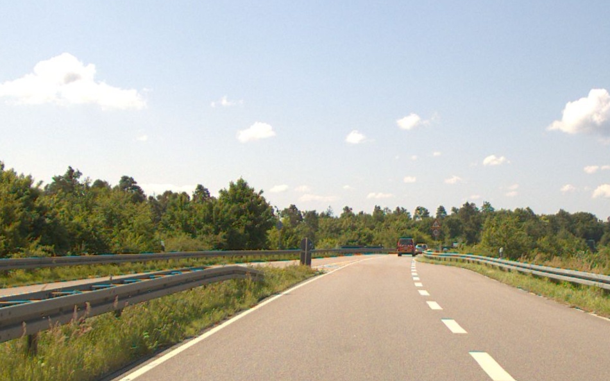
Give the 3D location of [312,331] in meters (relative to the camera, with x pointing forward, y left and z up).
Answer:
(17.11, -0.13, -2.23)

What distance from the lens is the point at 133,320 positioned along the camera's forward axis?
14.9 meters

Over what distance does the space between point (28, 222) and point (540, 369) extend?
138ft

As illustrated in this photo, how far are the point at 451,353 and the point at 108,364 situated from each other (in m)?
4.65

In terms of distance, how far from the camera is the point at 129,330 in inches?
568

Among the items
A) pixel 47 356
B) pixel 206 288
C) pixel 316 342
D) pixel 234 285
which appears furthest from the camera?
pixel 234 285

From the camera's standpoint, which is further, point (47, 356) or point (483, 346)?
point (483, 346)

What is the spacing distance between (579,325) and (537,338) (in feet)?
10.6

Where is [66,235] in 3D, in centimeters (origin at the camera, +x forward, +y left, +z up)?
(5302, 1193, -218)

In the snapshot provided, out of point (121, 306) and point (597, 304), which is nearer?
point (121, 306)

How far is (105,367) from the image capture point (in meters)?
11.6

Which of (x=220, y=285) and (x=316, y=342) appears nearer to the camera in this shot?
(x=316, y=342)

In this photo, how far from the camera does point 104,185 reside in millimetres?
63749

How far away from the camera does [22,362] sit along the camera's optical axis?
10908mm

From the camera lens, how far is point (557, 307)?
79.5 feet

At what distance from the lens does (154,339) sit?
14.2m

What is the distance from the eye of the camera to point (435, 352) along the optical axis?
1413cm

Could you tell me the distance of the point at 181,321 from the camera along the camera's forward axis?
53.6 feet

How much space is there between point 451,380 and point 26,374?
4.49 m

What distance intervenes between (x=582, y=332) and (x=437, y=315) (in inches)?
156

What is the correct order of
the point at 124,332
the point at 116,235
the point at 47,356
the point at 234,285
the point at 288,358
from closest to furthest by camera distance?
the point at 47,356 → the point at 288,358 → the point at 124,332 → the point at 234,285 → the point at 116,235

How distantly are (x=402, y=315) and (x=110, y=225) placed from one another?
129ft

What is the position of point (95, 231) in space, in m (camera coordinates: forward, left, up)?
(56.04, 11.08, -2.13)
